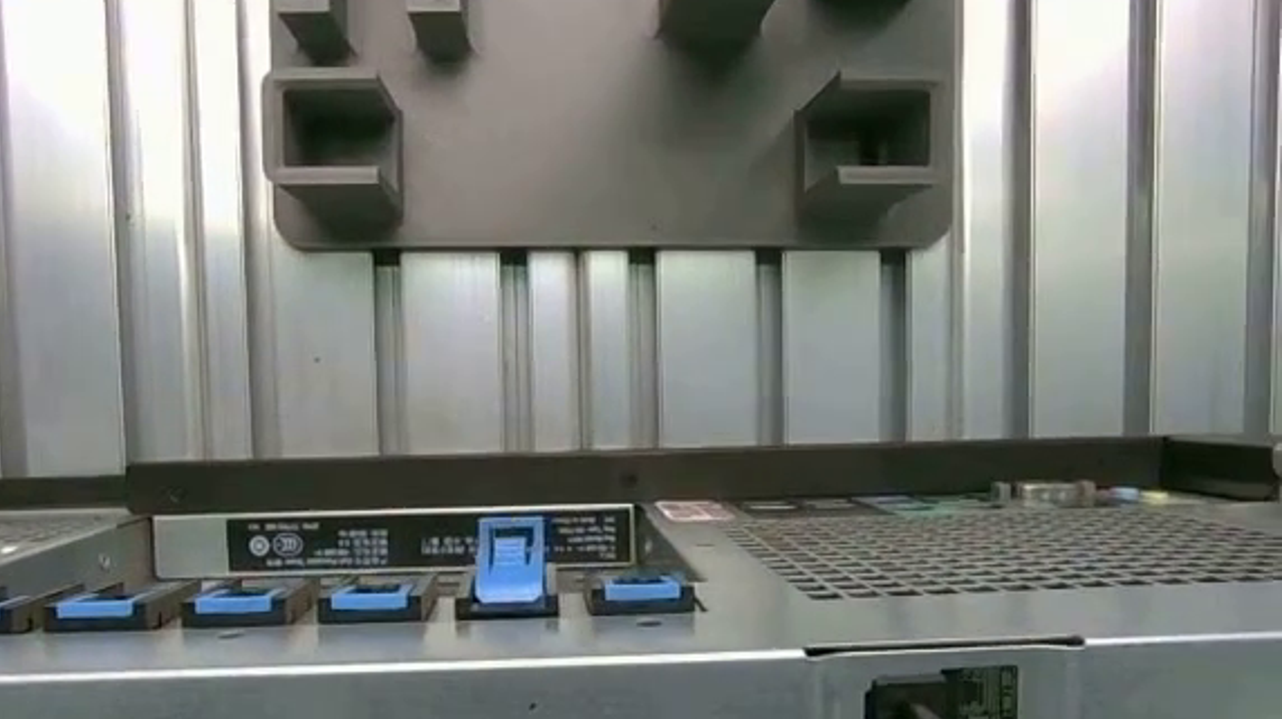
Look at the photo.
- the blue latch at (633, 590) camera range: 5.2 inches
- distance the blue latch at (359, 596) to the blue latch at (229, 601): 0.8 inches
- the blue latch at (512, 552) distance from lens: 5.7 inches
